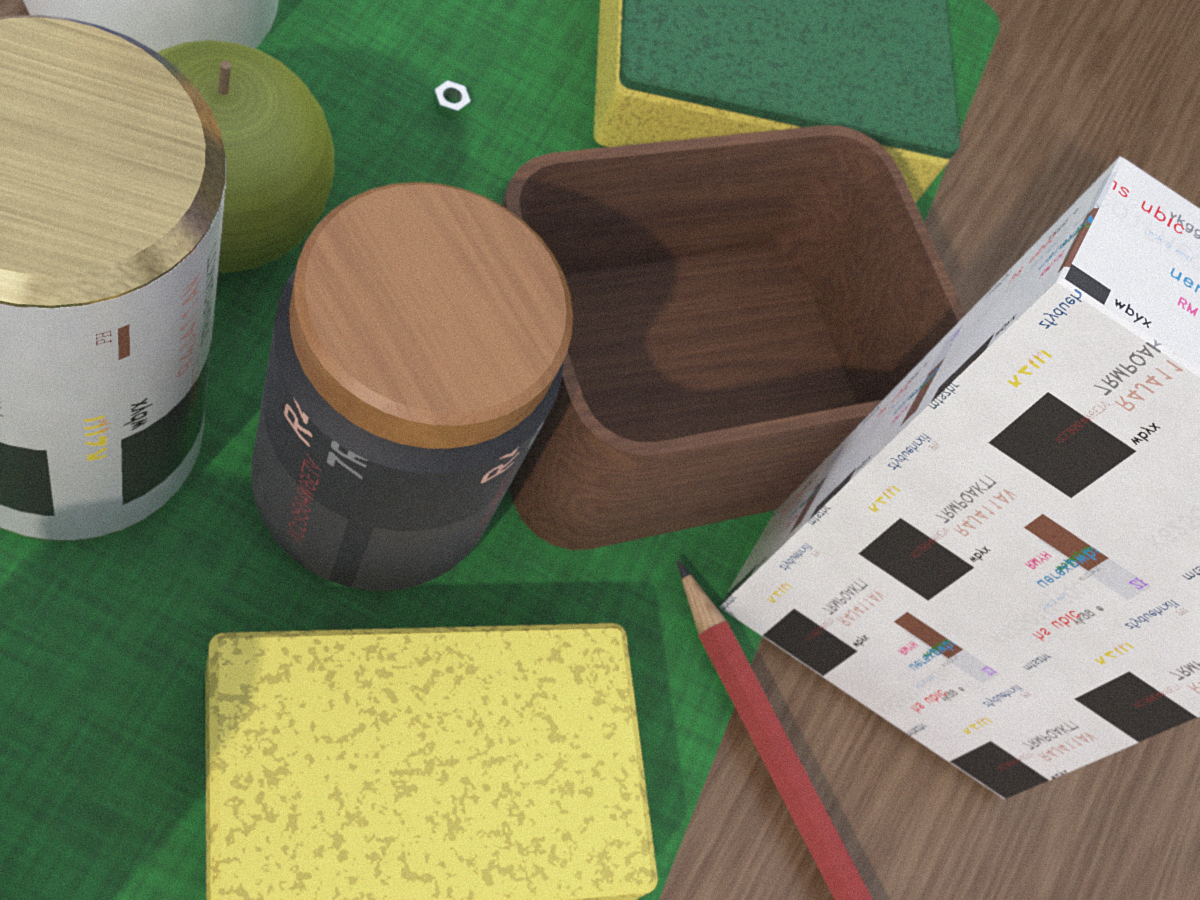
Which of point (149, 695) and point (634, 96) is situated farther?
point (634, 96)

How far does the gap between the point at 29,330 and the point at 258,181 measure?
11.0 cm

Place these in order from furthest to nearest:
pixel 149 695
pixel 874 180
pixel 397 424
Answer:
pixel 874 180 > pixel 149 695 > pixel 397 424

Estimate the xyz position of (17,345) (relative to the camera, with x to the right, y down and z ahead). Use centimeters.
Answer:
(-10.9, -2.0, 27.4)

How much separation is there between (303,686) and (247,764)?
0.070 ft

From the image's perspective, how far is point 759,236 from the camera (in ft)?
1.488

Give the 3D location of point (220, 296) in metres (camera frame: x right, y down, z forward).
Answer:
(-0.105, -0.042, 0.405)

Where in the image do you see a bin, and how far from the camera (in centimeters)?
(719, 322), 44.5 centimeters

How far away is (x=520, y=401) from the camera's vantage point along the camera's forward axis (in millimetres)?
304

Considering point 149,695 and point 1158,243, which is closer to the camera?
point 1158,243

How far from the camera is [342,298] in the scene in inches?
11.86

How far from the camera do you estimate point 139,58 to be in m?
0.285

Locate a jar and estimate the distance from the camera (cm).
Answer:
[406, 382], 29.7 cm

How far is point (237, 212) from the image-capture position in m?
0.369

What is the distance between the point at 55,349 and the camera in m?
0.276

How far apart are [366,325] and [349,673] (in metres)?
0.086

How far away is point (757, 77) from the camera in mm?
449

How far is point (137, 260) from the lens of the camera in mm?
268

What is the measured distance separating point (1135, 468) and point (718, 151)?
0.528 feet
